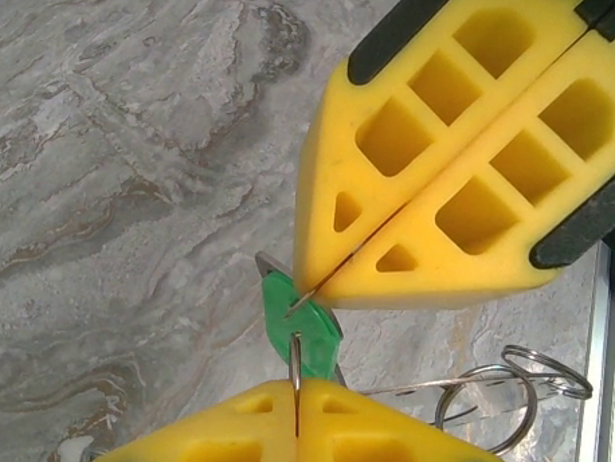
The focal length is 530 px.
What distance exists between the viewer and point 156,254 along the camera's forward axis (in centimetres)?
39.5

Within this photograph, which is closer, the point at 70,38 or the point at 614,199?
the point at 614,199

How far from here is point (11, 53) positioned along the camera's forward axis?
0.50 metres

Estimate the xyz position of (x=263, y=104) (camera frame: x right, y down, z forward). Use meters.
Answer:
(-0.040, -0.115, 0.474)

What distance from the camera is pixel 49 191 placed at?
41.9cm

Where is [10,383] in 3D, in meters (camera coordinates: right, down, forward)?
(-0.198, 0.101, 0.343)

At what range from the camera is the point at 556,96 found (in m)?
0.09

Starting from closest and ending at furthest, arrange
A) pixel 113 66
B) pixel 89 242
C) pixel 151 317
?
pixel 151 317
pixel 89 242
pixel 113 66

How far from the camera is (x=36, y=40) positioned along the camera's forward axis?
1.665ft

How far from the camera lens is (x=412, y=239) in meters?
0.09

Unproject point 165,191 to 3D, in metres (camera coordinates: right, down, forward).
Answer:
(-0.115, -0.032, 0.423)

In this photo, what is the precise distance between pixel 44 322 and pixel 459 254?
353 mm

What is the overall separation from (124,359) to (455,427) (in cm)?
22.2

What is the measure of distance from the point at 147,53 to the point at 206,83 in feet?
0.24

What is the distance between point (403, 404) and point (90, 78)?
15.53 inches

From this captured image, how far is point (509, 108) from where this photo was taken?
8.7cm

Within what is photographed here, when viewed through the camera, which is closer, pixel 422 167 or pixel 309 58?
pixel 422 167

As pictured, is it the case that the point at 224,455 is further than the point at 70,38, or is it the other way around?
the point at 70,38

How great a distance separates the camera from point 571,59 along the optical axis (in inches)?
3.38

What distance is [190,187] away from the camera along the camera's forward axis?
0.43 meters

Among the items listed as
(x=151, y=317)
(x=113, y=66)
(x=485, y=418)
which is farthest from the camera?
(x=113, y=66)

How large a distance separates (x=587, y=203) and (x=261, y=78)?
437 millimetres

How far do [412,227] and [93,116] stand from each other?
1.443ft
